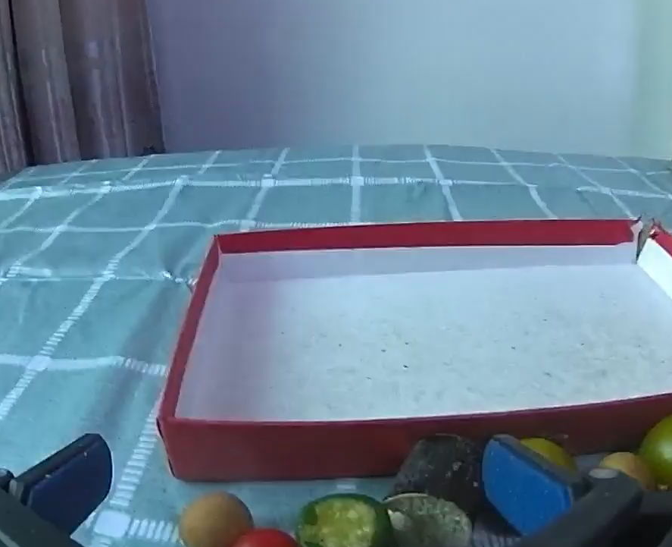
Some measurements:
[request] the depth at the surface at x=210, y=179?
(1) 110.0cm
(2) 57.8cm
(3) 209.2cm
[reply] 2
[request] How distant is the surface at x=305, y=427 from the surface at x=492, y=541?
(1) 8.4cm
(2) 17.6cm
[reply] 1
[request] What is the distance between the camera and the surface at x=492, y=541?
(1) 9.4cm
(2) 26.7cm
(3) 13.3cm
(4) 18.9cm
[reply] 4
